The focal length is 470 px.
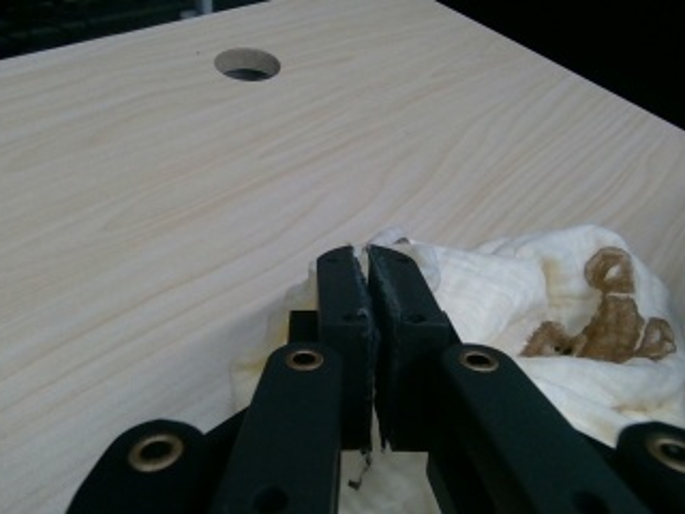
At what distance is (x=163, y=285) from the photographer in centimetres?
21.3

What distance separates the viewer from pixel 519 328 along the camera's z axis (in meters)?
0.212

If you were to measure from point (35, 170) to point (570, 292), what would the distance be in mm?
285

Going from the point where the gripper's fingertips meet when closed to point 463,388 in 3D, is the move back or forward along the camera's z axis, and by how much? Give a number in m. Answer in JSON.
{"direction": "back", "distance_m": 0.047}

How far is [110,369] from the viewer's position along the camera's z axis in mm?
183

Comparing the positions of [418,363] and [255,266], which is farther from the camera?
[255,266]

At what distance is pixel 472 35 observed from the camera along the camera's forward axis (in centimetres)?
44.1

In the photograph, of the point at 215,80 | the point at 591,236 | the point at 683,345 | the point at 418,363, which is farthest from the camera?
the point at 215,80

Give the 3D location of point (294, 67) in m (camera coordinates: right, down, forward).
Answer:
(-0.038, -0.146, 0.356)

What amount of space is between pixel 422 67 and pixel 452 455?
0.369 meters

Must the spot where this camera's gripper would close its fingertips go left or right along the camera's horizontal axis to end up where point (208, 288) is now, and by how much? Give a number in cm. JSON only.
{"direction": "left", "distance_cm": 6.7}

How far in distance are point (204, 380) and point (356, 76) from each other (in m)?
0.267

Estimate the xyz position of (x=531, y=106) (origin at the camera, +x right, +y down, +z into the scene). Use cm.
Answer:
(14.9, -11.9, 37.4)

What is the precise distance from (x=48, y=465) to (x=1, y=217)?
131 millimetres

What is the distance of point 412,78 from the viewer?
37.3 centimetres

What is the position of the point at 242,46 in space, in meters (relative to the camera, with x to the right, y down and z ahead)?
(-0.080, -0.168, 0.366)

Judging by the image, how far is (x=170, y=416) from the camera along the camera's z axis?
176 mm

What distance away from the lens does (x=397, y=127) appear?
1.067ft

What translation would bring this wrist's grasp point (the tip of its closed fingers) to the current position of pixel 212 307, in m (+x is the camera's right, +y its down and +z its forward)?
(-0.064, 0.015, 0.096)

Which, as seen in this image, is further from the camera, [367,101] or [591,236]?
[367,101]

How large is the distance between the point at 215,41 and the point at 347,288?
33.8 centimetres

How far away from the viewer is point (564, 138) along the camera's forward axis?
0.350 m

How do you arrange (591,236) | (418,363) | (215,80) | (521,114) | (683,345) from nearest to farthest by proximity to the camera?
1. (418,363)
2. (683,345)
3. (591,236)
4. (215,80)
5. (521,114)

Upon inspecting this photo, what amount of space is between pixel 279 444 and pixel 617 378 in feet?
0.577

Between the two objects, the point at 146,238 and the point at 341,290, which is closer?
the point at 341,290

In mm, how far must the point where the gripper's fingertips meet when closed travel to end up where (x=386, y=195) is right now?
171

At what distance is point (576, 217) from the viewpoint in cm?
29.3
